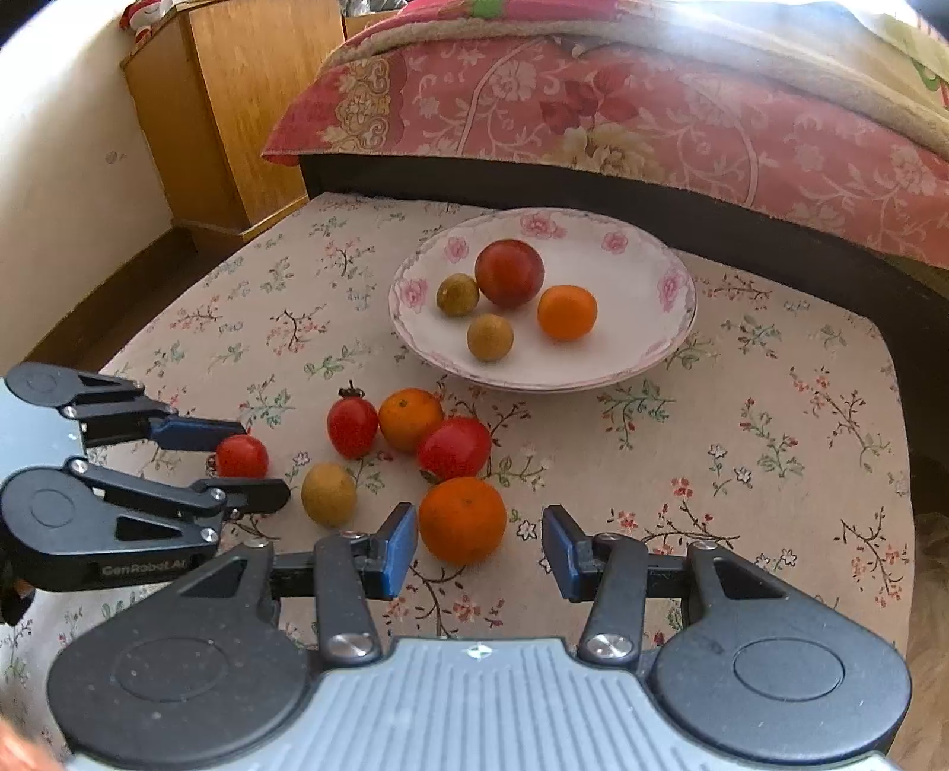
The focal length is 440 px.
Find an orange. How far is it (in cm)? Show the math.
Pixel: (462, 518)
Endpoints: (448, 480), (476, 562)
Apparent span = √((476 − 448)² + (562 − 480)²) = 87 px
True span ≈ 3.4 cm
Distance = focal length × true span ÷ apparent span = 440 × 3.4 ÷ 87 = 17.2 cm
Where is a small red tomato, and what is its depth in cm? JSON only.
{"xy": [350, 419], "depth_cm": 20.6}
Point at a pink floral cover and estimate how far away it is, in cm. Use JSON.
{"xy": [621, 111], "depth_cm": 26.2}
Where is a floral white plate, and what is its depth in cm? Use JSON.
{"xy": [644, 290], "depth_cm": 25.8}
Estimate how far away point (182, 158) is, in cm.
68.7
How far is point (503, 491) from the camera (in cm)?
19.9
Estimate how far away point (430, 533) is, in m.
0.171
